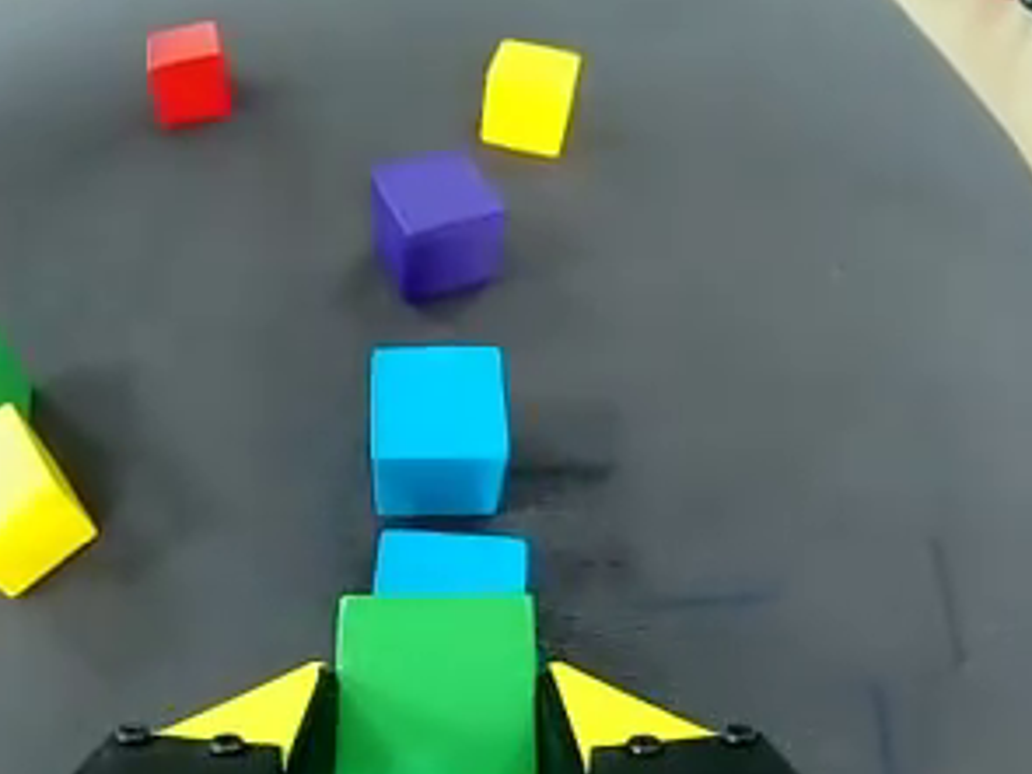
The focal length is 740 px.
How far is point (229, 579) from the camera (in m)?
0.17
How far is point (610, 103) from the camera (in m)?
0.29
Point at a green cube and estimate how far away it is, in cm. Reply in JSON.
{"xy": [435, 674], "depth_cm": 10.8}
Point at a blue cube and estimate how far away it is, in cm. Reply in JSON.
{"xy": [435, 397], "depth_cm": 16.6}
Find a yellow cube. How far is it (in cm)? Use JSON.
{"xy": [8, 509], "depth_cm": 14.3}
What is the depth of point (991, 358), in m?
0.23
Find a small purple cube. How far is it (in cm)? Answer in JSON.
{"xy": [435, 211], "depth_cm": 20.1}
